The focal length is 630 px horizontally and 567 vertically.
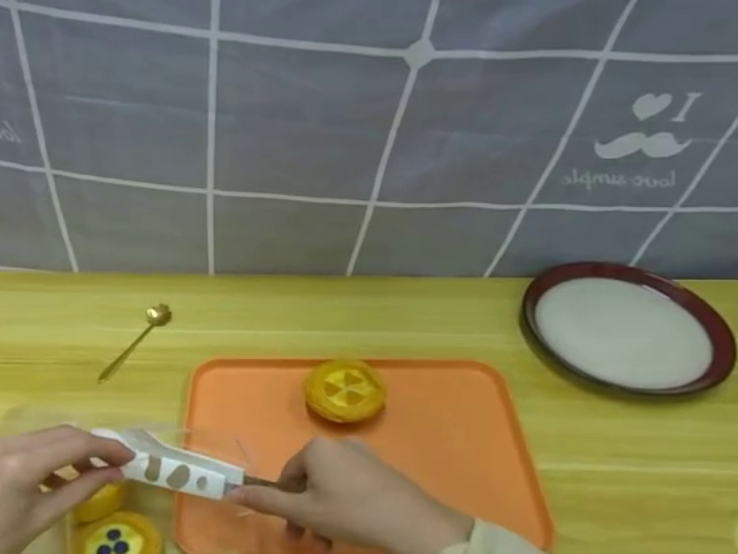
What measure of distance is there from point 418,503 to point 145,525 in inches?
8.56

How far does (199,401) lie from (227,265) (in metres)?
0.194

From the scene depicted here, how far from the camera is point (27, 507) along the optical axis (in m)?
0.320

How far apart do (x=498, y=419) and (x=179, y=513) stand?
0.297 metres

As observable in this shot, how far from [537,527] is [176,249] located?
0.454 metres

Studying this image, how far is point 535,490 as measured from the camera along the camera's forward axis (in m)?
0.530

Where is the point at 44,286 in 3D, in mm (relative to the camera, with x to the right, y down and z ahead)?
(-362, 10, 658)

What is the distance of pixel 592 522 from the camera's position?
0.515 m

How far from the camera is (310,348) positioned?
0.628 metres

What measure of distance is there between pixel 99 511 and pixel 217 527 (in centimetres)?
9.2

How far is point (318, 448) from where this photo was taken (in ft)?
1.308

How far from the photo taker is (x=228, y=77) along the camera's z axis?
50.6 cm

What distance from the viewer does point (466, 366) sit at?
629 mm

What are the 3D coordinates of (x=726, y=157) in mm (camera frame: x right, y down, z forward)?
(332, -123, 674)

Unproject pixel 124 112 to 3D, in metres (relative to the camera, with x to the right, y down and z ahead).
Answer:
(-0.211, -0.159, 0.531)

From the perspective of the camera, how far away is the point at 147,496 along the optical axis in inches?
18.95

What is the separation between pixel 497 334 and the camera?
2.209 ft
